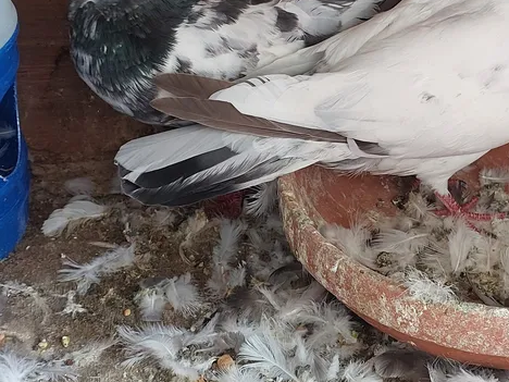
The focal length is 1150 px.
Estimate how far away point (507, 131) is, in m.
0.571
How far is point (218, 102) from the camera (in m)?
0.545
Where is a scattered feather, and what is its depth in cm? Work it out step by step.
Pixel: (170, 347)
Endpoints: (121, 342), (214, 357)
Size in the image = √((214 − 121)² + (357 − 342)²) = 94 px
Actual size ≈ 5.0 cm
Distance = focal length × actual size / size in the image = 1150 × 5.0 / 94 = 61.2 cm
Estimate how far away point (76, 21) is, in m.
0.606
